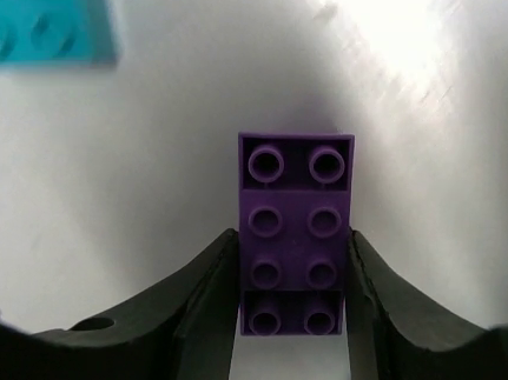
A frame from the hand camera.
<question>If a scanner bar swept this photo starting at its right side, which would it pass over later, the cyan brick at (31,0) or the purple brick at (295,194)?
Options: the purple brick | the cyan brick</question>
<answer>the cyan brick</answer>
<question>Scanning the photo bottom row first and moving up, which gets encountered earlier, the cyan brick at (31,0) or the purple brick at (295,194)?
Options: the purple brick | the cyan brick</question>
<answer>the purple brick</answer>
